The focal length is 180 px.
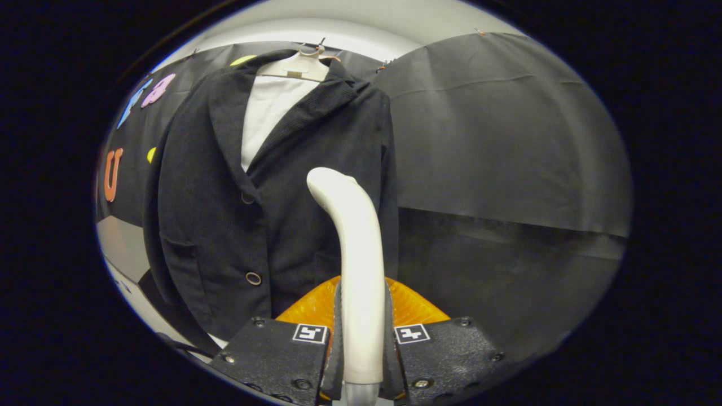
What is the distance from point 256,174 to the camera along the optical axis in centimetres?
17.6

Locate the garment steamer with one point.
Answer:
(352, 248)

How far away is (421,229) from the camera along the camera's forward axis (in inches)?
14.49

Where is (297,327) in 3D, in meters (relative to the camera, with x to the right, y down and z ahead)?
(-0.032, 0.065, 0.060)

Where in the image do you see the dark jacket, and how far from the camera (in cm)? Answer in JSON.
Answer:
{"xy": [271, 186], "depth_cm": 18.4}

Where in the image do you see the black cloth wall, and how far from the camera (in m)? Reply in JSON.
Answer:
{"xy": [507, 141], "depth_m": 0.219}

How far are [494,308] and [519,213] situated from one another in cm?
20.7

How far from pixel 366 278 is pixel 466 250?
0.270 meters

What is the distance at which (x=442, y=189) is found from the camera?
330 mm

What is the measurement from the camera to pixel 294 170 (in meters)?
0.196

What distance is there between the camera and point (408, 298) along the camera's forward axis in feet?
0.325

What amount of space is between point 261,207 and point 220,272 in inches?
4.22

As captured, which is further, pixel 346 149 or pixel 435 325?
pixel 346 149

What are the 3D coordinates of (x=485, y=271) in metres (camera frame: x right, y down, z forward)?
(0.216, 0.137, 0.255)

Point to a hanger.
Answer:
(299,66)

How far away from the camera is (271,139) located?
0.574ft

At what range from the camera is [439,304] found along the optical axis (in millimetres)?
312

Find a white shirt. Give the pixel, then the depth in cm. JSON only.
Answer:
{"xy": [268, 115], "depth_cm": 18.0}

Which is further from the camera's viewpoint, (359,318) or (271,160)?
(271,160)

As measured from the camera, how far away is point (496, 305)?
0.217 meters

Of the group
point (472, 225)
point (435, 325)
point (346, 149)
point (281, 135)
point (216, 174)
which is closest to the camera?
point (435, 325)

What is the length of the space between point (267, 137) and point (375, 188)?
0.162 metres
